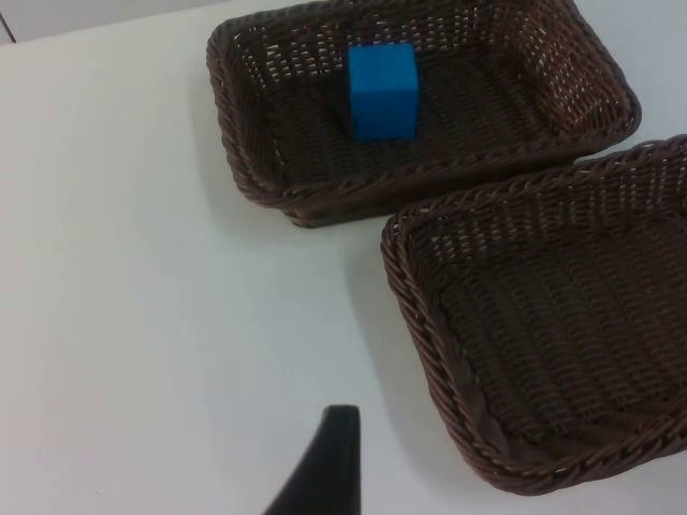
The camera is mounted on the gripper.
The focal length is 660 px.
### Compute the real length of the blue cube.
[a] 253 millimeters [b] 132 millimeters [c] 69 millimeters [d] 36 millimeters
[c]

### To grasp the blue cube, what opening width is needed?
[a] 88 millimeters [b] 49 millimeters
[b]

